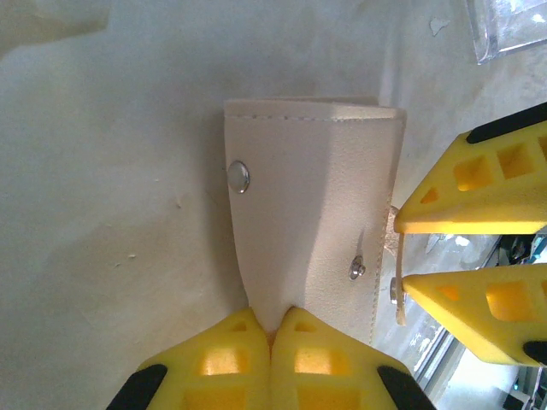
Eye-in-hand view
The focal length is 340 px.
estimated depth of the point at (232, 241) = 98 millimetres
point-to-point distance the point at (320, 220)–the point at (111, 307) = 54 millimetres
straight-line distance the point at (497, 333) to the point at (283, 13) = 105 millimetres
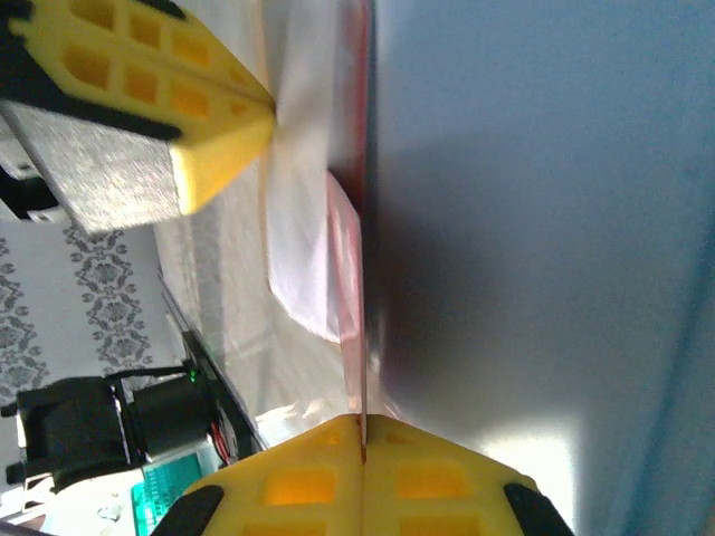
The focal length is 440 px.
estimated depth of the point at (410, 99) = 85 millimetres
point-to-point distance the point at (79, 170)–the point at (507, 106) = 102 millimetres
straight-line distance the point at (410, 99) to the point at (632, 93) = 42 millimetres
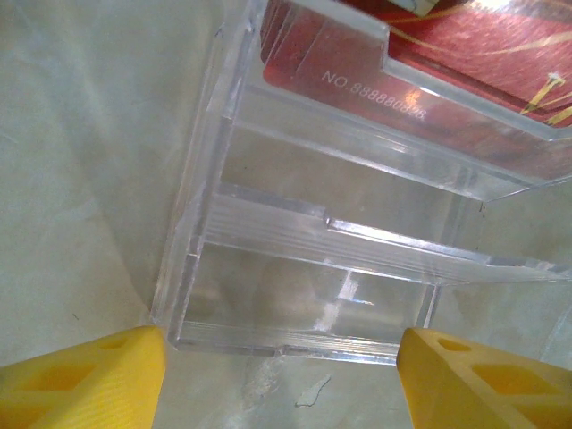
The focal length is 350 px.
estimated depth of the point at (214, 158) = 60 millimetres
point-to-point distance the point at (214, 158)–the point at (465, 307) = 136 millimetres
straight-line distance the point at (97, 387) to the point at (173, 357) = 56 millimetres
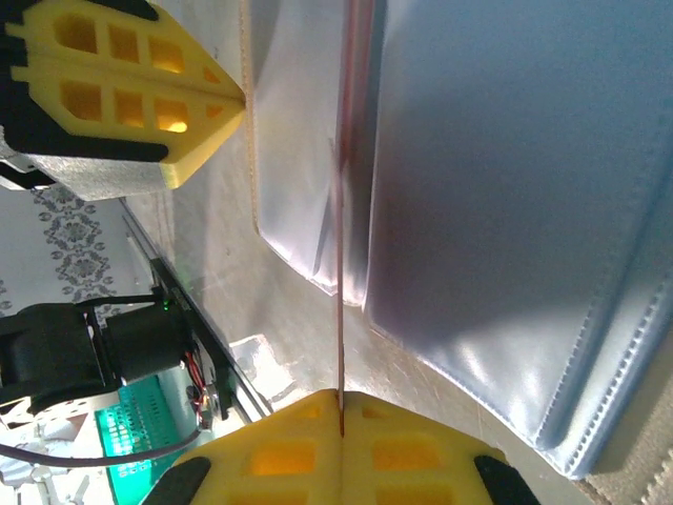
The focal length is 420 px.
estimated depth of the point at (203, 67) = 134 millimetres
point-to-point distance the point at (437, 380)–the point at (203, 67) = 122 millimetres
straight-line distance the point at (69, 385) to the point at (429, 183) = 325 millimetres
